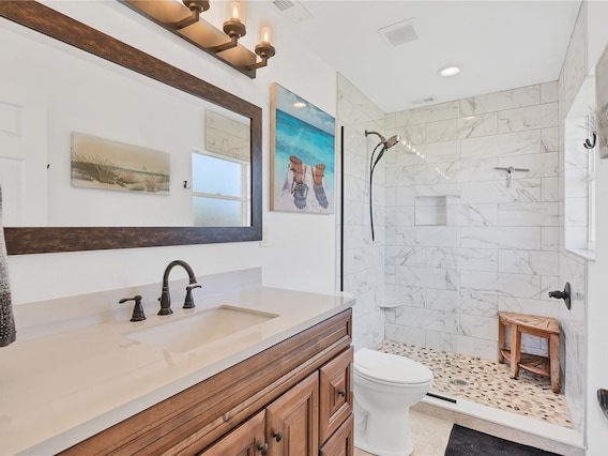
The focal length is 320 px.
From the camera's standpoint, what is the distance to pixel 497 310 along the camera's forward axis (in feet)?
9.77

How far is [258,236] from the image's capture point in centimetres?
174

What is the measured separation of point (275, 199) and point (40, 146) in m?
1.08

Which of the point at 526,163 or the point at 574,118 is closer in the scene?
the point at 574,118

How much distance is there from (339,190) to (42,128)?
1920mm

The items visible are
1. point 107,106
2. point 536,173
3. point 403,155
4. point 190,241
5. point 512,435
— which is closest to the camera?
point 107,106

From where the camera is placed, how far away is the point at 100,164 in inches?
44.0

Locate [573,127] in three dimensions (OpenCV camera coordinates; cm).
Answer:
(196, -73, 232)

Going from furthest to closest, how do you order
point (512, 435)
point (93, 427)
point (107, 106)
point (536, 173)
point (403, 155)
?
1. point (403, 155)
2. point (536, 173)
3. point (512, 435)
4. point (107, 106)
5. point (93, 427)

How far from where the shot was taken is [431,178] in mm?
3302

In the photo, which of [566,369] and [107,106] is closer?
[107,106]

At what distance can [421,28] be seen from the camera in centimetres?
203

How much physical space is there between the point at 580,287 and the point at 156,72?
7.85 ft

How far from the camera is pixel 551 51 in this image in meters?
2.29

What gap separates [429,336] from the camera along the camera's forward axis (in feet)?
10.8

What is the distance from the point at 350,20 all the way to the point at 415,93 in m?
1.32

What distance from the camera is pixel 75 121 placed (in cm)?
106

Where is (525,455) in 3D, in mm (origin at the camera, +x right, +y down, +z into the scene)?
(1296, 1334, 1872)

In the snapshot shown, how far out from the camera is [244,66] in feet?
5.31

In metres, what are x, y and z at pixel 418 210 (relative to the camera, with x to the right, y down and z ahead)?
(1.20, -0.19, 3.39)

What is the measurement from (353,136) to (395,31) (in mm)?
908

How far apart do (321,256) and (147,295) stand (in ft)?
4.31

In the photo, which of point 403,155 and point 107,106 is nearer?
point 107,106
